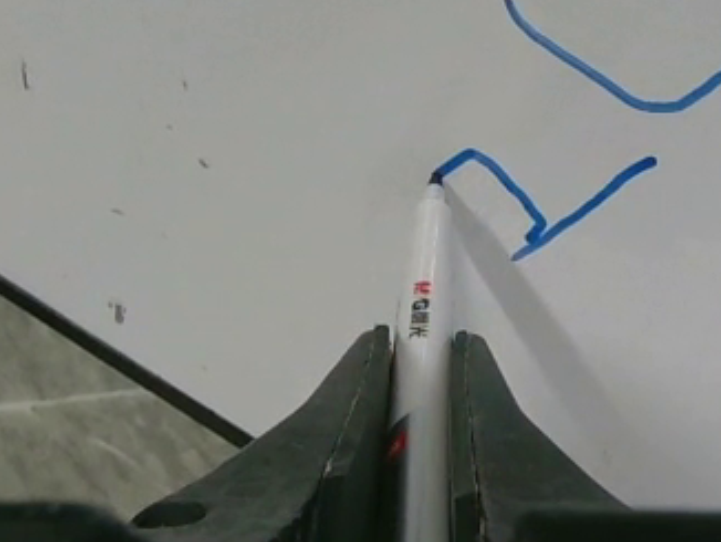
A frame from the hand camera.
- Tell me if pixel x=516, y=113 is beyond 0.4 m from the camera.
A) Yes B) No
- B
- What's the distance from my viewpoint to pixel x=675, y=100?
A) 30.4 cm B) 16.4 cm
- B
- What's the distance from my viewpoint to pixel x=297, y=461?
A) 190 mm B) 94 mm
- B
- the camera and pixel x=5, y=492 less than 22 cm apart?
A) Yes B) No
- B
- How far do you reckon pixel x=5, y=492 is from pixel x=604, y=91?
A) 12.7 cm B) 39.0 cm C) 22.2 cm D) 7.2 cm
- C
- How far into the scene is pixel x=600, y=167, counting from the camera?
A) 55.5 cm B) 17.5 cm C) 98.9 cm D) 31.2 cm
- B
